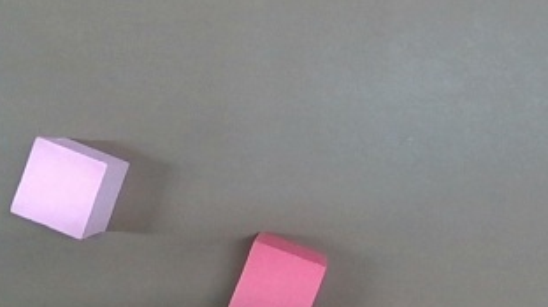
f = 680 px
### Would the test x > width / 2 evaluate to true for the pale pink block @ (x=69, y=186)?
no

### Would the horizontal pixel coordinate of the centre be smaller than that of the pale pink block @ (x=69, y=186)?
no

